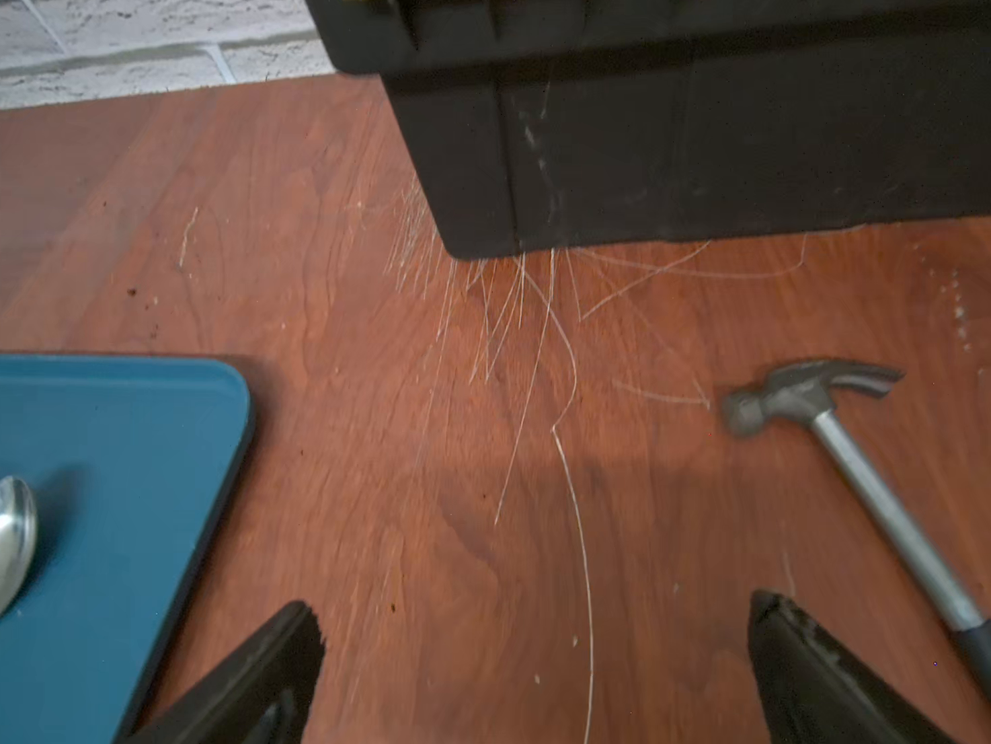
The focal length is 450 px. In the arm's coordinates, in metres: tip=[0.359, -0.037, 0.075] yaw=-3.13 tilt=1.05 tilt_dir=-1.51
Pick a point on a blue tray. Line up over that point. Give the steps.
Blue tray: at (124, 438)
Spot straight below the gripper: (563, 649)
Gap right in the image ≈ -0.197 m
Gap up in the image ≈ 0.077 m
Image right, in the arm's axes = (cos(yaw), sin(yaw)) = (cos(-3.13), sin(-3.13)) = (-1.000, -0.012)
Image up, in the arm's axes = (-sin(yaw), cos(yaw)) = (0.012, -1.000)
Move = gap right × image right + gap up × image up = -0.197 × (-1.000, -0.012) + 0.077 × (0.012, -1.000) = (0.198, -0.075) m
Goal = tip + move = (0.359, -0.037) + (0.198, -0.075) = (0.557, -0.112) m
Distance to move = √(0.198² + (-0.075)²) = 0.212 m
Lined up already (within 0.02 m)? 0.212 ≥ 0.02, so no
